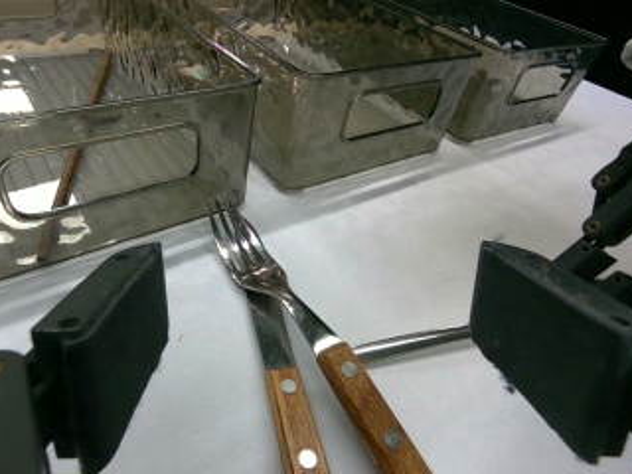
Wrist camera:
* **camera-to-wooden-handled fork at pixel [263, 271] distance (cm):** 21.0
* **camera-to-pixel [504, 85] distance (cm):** 34.0
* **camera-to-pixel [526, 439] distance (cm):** 17.5
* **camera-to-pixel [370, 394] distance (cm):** 15.5
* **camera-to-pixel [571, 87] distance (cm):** 40.7
